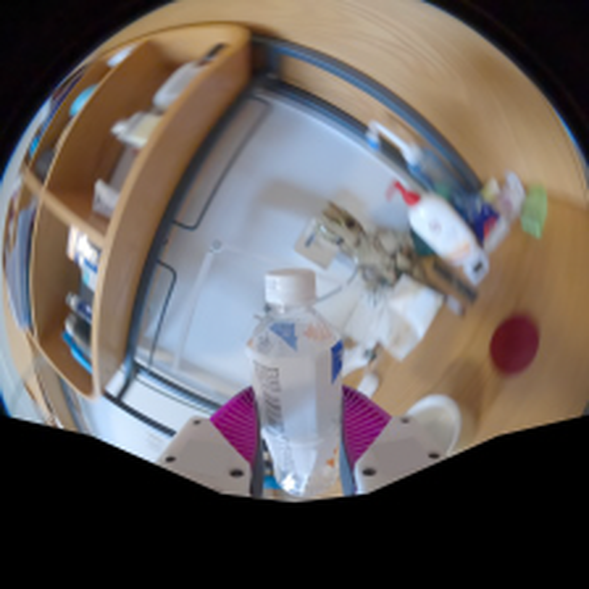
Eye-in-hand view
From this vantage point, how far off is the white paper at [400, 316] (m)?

In this image, the depth of the white paper at [400, 316] is roughly 0.36 m.

